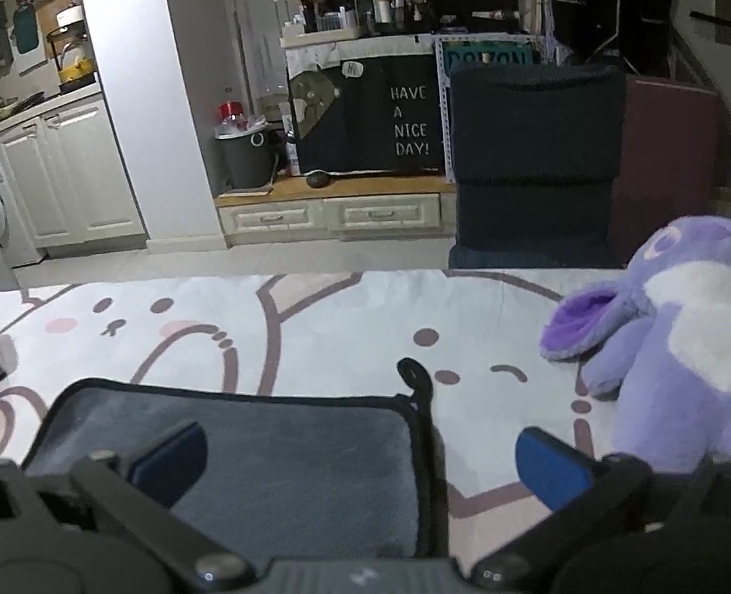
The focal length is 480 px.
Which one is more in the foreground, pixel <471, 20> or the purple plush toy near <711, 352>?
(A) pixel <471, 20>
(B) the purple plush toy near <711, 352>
B

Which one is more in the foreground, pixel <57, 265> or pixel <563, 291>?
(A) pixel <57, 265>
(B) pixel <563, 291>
B

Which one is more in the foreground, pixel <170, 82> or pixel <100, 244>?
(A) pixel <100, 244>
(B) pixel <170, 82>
B

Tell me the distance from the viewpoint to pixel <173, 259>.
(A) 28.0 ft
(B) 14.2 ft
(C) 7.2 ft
C

